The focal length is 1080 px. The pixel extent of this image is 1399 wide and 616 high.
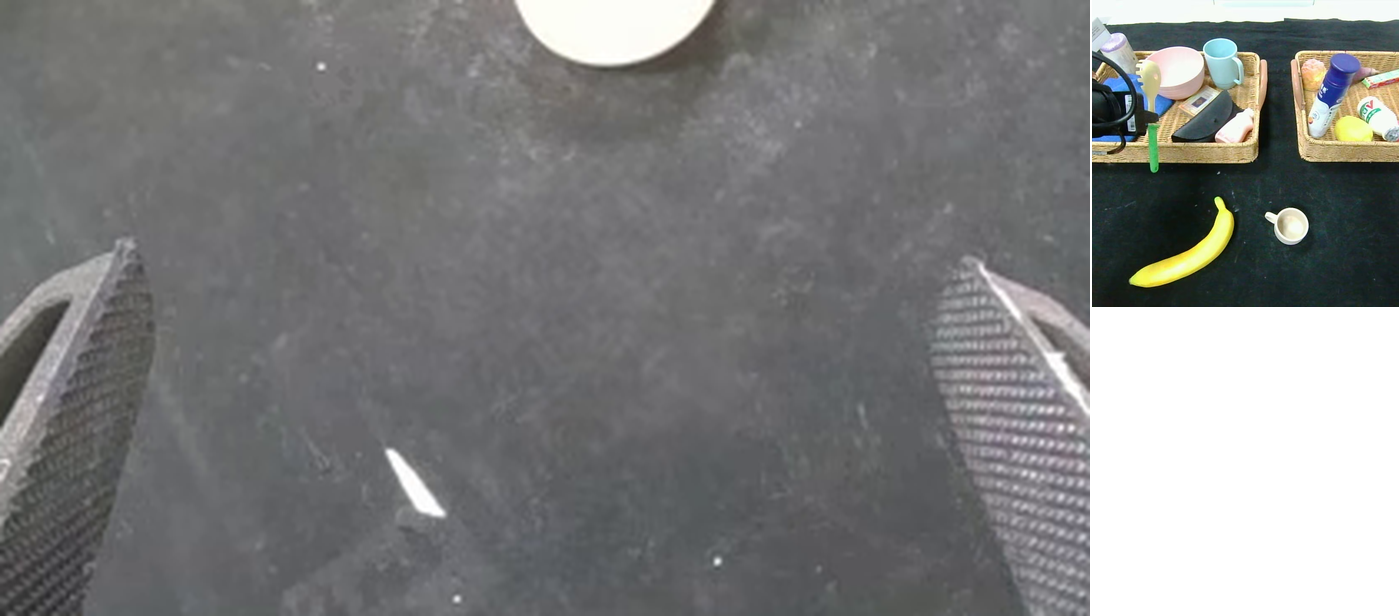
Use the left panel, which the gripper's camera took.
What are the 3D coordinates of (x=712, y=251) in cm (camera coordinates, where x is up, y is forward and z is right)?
(1.3, 26.6, 4.0)

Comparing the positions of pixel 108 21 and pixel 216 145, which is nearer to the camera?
pixel 216 145

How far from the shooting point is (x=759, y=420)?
24.9cm

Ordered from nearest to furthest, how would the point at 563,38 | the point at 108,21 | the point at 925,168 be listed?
the point at 925,168 → the point at 563,38 → the point at 108,21

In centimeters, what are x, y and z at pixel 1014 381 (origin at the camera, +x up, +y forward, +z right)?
(-0.8, 11.9, 5.0)

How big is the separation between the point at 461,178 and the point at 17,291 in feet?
0.458

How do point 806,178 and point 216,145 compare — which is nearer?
point 806,178

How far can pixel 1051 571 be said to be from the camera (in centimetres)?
11.1

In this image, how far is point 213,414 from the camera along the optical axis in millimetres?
283

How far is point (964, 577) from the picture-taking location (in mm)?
229

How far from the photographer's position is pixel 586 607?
0.244 meters

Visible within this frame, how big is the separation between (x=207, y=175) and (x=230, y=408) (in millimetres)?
72

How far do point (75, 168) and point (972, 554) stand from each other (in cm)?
26.8

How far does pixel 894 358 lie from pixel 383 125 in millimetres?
148

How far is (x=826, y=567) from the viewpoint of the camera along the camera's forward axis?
0.236 meters

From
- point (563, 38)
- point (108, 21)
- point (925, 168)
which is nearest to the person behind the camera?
point (925, 168)

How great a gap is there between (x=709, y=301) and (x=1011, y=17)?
99 millimetres

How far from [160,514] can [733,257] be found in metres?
0.161

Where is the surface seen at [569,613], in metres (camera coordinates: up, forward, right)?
(-0.070, 0.245, 0.005)

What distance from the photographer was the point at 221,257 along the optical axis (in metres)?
0.299

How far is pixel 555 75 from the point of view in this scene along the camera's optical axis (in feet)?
0.961

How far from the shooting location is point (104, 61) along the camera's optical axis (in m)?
0.333

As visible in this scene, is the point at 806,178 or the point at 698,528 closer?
the point at 698,528
